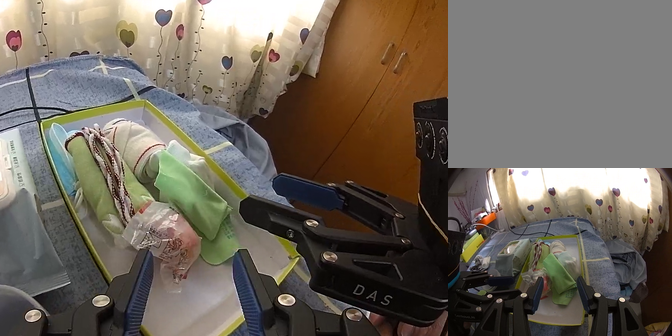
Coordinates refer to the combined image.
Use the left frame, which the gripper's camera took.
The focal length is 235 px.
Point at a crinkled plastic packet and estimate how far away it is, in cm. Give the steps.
Position in the image: (168, 241)
Edge pixels: (138, 210), (189, 268)
Apparent size = √((189 - 138)² + (268 - 210)²) = 77 px
Physical size ≈ 6.0 cm
Distance = focal length · physical size / apparent size = 235 · 6.0 / 77 = 18.3 cm
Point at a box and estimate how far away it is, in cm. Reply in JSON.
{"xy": [199, 315], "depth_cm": 17.6}
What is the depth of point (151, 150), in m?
0.218
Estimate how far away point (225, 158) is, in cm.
31.9
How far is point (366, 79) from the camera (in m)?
0.580
